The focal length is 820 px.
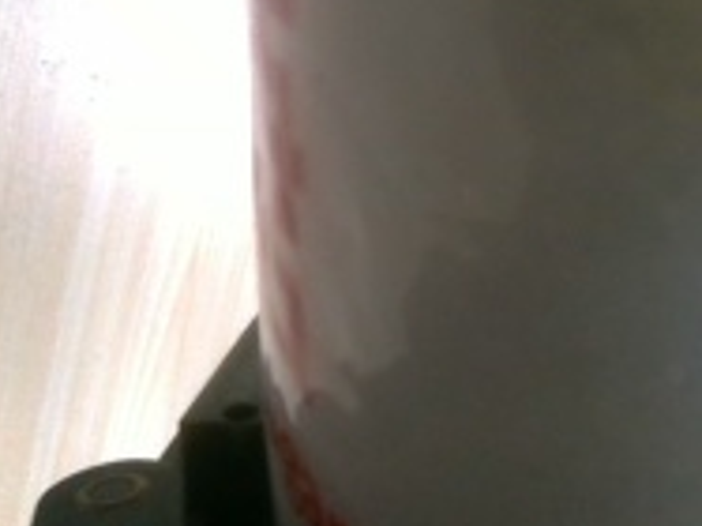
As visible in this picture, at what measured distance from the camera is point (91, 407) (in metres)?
0.250

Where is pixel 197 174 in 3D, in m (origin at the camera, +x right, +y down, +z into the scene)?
(-0.048, -0.028, 0.274)

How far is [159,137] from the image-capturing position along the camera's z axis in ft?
0.821

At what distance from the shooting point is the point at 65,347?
23.3cm

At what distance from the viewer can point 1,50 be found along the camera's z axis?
0.187 meters

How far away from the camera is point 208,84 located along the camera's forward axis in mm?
268

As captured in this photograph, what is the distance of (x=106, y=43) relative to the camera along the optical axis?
0.218 metres

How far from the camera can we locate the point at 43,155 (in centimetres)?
20.7

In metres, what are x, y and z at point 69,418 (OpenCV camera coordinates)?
(-0.077, 0.044, 0.241)

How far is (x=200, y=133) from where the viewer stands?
27.2 centimetres

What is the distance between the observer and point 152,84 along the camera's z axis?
0.788 ft

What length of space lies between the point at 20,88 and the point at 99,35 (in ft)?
0.095

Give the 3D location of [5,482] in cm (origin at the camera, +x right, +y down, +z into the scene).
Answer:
(-8.6, 5.6, 22.2)

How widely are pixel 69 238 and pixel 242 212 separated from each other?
9.4cm
